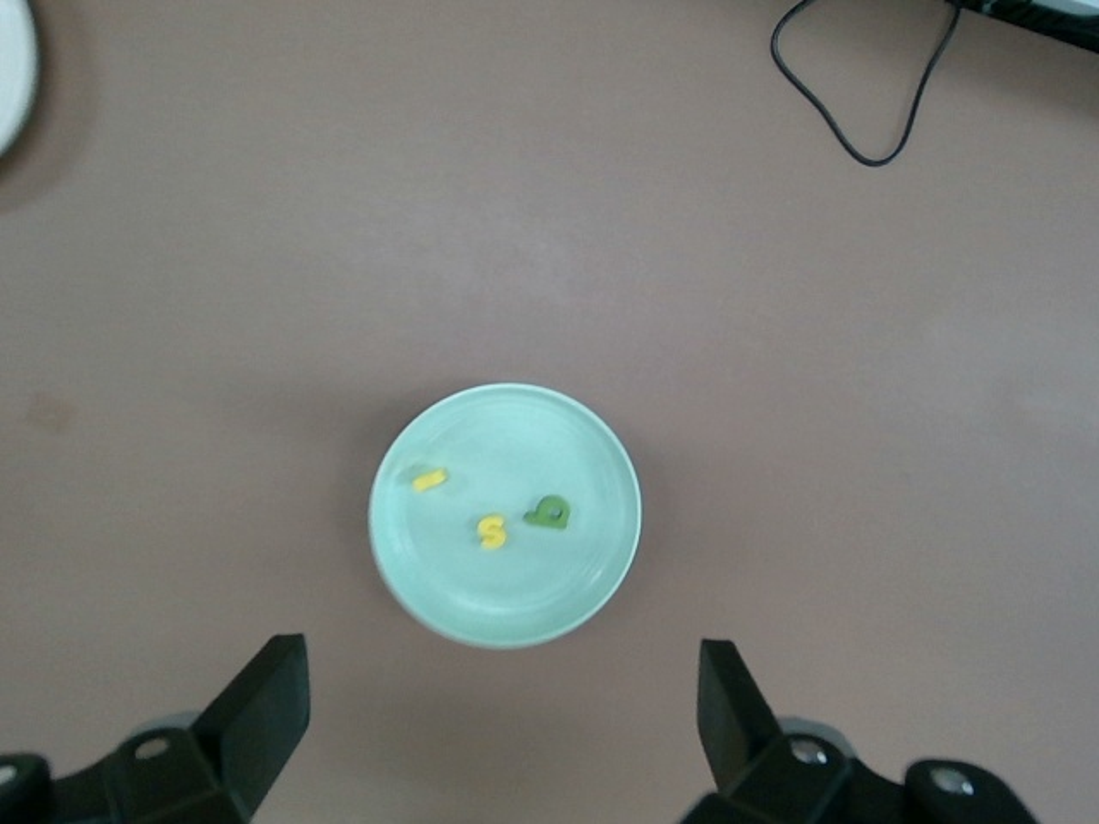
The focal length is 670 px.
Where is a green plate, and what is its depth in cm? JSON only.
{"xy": [512, 445], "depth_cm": 50.3}
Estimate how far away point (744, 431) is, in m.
0.523
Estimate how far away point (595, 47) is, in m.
0.476
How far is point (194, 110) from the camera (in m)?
0.457
